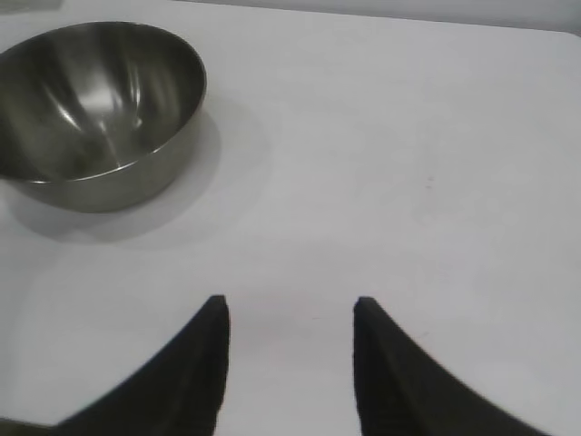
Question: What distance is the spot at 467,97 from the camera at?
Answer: 52.7 centimetres or so.

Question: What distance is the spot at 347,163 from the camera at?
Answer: 46.3 centimetres or so.

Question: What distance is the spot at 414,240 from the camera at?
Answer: 40.5 centimetres or so.

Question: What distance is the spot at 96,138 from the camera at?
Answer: 48.0 centimetres or so.

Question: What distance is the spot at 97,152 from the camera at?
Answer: 47.0 centimetres or so.

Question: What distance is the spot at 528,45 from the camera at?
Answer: 59.2 centimetres or so.

